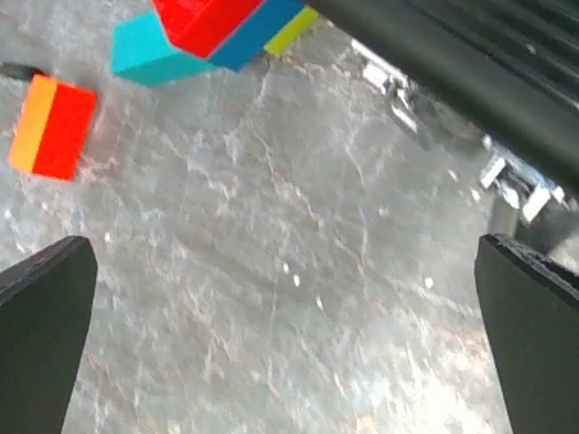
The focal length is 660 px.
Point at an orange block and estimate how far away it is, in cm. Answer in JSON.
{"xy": [58, 110], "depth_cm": 34.2}
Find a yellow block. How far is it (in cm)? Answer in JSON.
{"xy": [278, 41], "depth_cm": 27.1}
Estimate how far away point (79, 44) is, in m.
0.376
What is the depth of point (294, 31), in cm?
27.1
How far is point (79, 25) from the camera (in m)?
0.379
